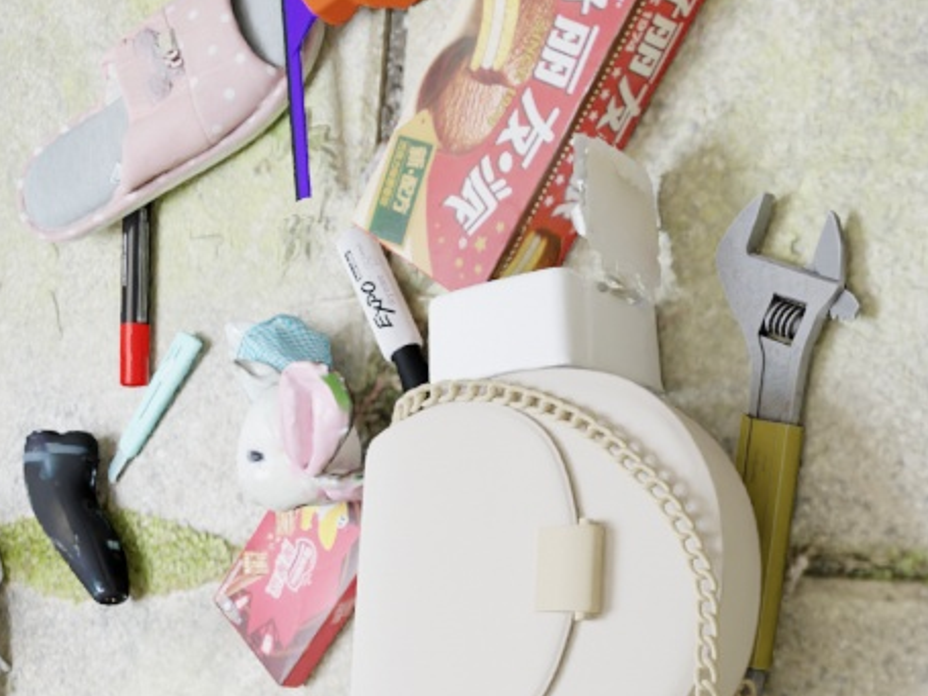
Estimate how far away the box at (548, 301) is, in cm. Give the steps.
Edges: (576, 138), (574, 369)
True span across the line of sight ≈ 12.5 cm
Apparent span = √((576 − 574)² + (369 − 138)²) = 231 px
Focal length ≈ 1870 px
Distance from the camera = focal length × true span ÷ apparent span = 1870 × 12.5 ÷ 231 = 101.2 cm
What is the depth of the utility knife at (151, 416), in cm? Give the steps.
Edges: (196, 333), (107, 478)
True span across the line of sight ≈ 11.8 cm
Apparent span = √((196 − 107)² + (478 − 333)²) = 170 px
Distance from the camera = focal length × true span ÷ apparent span = 1870 × 11.8 ÷ 170 = 129.8 cm
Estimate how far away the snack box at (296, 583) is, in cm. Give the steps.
Edges: (360, 504), (257, 659)
True span across the line of sight ≈ 11.8 cm
Apparent span = √((360 − 257)² + (659 − 504)²) = 186 px
Distance from the camera = focal length × true span ÷ apparent span = 1870 × 11.8 ÷ 186 = 118.6 cm
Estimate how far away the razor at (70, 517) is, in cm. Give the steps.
Edges: (55, 430), (99, 603)
True span across the line of sight ≈ 12.5 cm
Apparent span = √((99 − 55)² + (603 − 430)²) = 179 px
Distance from the camera = focal length × true span ÷ apparent span = 1870 × 12.5 ÷ 179 = 130.6 cm
